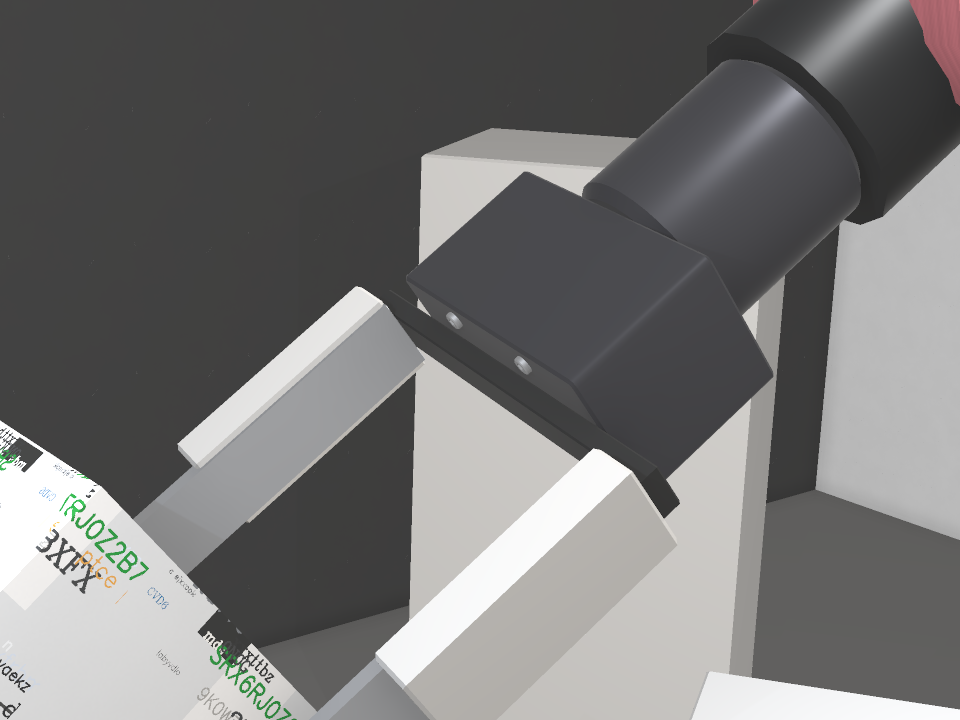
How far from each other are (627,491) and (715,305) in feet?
0.184

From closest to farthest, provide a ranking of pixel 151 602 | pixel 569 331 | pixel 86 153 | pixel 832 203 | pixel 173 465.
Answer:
pixel 151 602 → pixel 569 331 → pixel 832 203 → pixel 86 153 → pixel 173 465

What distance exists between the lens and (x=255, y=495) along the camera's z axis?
0.460 metres

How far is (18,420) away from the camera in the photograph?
116.03 inches

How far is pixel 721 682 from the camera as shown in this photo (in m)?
1.148

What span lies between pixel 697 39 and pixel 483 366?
11.533 ft

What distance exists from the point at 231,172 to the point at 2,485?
2.818 metres

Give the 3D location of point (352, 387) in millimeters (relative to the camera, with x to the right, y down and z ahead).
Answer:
(-35, 8, 464)

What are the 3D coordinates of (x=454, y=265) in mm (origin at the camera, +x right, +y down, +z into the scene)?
(-7, -25, 439)

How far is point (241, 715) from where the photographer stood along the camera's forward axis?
0.362 metres

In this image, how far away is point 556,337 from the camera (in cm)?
39.6

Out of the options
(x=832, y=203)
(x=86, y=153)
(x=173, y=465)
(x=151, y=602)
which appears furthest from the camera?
(x=173, y=465)

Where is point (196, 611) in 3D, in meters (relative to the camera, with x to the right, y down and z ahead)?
(-0.059, 0.052, 0.349)

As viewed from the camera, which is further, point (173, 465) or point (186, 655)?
point (173, 465)

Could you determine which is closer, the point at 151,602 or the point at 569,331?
the point at 151,602

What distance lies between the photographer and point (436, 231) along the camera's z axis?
2409 mm

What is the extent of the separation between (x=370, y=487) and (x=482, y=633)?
3155 millimetres

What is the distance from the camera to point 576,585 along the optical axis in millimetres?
367

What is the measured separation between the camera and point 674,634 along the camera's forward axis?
8.049ft

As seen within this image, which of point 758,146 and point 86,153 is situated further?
point 86,153

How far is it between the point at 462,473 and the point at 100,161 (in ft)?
3.083

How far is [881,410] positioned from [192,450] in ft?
13.106

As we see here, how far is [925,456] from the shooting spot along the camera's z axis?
165.53 inches
